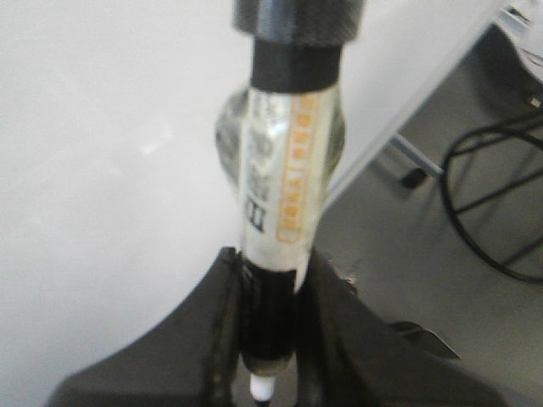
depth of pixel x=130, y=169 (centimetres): 24
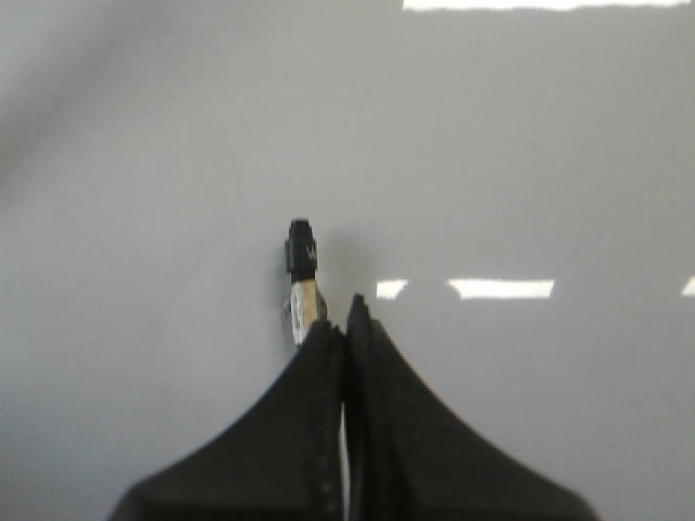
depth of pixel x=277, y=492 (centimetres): 6
